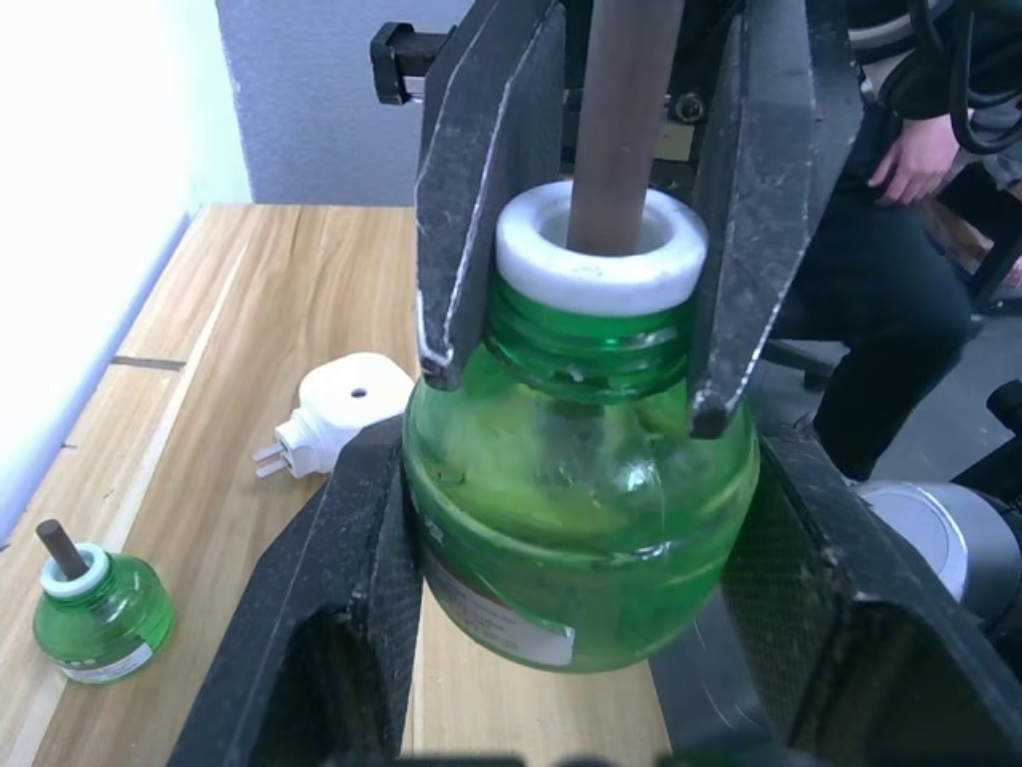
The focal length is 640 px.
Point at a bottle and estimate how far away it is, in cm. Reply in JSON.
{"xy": [580, 523], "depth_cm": 6.3}
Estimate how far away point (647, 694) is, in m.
0.253
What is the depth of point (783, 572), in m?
0.068
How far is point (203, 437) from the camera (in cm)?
34.4
